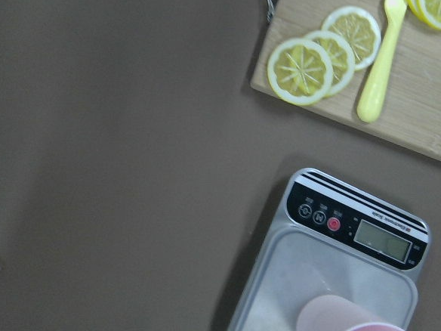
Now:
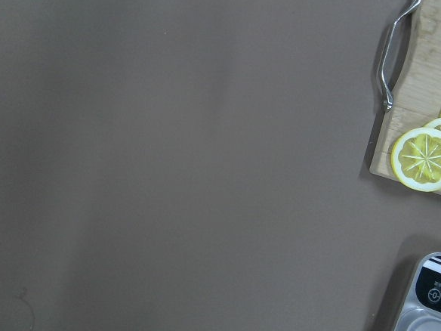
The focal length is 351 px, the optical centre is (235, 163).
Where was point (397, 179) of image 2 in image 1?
[273, 92]
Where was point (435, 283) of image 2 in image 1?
[306, 198]
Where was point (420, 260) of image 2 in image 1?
[293, 175]
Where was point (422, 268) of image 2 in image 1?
[294, 183]
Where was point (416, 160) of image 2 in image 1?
[291, 72]
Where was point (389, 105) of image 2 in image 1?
[270, 17]
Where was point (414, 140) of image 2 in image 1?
[291, 51]
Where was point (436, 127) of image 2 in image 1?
[313, 39]
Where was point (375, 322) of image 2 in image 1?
[249, 241]
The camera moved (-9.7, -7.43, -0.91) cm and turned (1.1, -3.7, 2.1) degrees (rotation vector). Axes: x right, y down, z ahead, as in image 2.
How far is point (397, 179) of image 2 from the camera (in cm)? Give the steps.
Match in image 1: (273, 92)
Lens distortion: small
Corrected for the turn = (273, 92) rotated by (-1.1, 3.7, -2.1) degrees = (293, 97)
Disparity in x = 293 - 397 = -104 px
Pixels from centre = 293 - 235 = 58 px
Depth = (focal length · move right - pixels from centre · move ahead) / disparity = (351 · (-9.7) - 58 · (-0.91)) / (-104) = (-3404.7 - (-52.78)) / (-104) = -3351.92 / (-104) = 32.2 cm
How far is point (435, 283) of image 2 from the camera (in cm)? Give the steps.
Match in image 1: (306, 198)
Lens distortion: small
Corrected for the turn = (306, 198) rotated by (-1.1, 3.7, -2.1) degrees = (331, 202)
Disparity in x = 331 - 435 = -104 px
Pixels from centre = 331 - 235 = 96 px
Depth = (focal length · move right - pixels from centre · move ahead) / disparity = (351 · (-9.7) - 96 · (-0.91)) / (-104) = (-3404.7 - (-87.36)) / (-104) = -3317.34 / (-104) = 31.9 cm
